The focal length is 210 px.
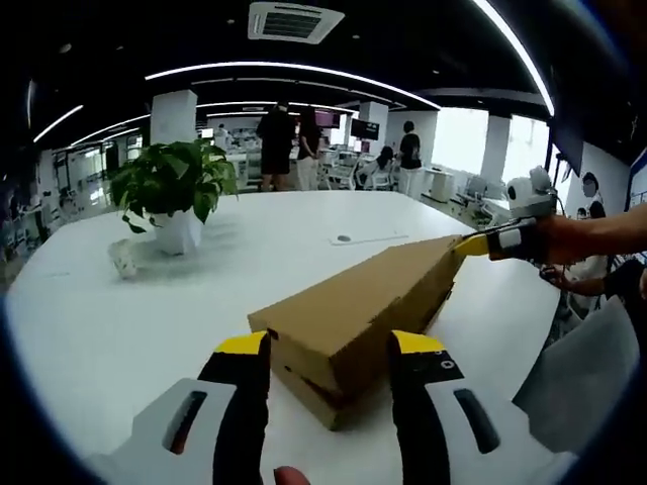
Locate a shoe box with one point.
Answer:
(354,313)

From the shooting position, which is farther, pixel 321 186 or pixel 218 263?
pixel 321 186

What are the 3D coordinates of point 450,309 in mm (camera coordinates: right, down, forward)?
(251, 144, 386)

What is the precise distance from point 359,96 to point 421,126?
6.913 ft

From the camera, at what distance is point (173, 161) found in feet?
1.028

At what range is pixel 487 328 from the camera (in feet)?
1.071

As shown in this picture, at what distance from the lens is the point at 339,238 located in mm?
640

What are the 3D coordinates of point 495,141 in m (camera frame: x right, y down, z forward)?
(3.970, -2.401, 3.597)

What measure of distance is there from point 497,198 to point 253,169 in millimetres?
4420

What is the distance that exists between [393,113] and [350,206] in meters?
7.088

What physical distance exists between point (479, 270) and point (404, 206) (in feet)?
1.947

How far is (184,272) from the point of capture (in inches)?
16.17

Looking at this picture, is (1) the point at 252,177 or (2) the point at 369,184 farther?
(2) the point at 369,184

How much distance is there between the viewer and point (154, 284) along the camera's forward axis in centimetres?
35.2

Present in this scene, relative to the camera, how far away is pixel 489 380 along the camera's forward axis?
22.0 centimetres

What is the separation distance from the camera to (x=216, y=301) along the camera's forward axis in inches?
13.94

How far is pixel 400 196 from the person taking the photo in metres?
1.253

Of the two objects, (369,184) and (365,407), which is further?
(369,184)
